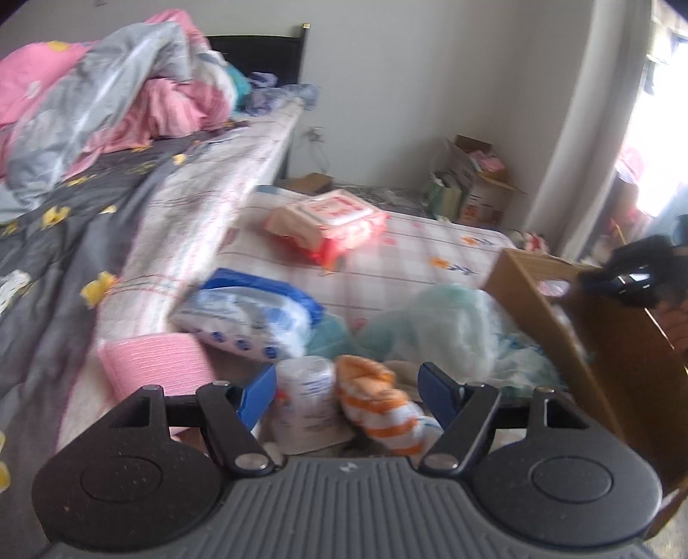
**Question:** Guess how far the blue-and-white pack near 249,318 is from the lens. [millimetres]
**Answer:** Roughly 275 mm from the viewpoint.

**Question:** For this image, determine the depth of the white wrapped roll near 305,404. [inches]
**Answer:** Depth: 9.1 in.

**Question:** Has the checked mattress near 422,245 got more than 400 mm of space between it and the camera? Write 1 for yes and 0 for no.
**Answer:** 1

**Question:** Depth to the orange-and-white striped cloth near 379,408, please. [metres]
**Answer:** Somewhere near 0.205 m.

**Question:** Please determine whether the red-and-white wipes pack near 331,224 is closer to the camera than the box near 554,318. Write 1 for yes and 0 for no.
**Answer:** 0

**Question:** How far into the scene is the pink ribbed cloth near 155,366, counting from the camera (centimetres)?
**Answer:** Estimated at 20.7 cm.

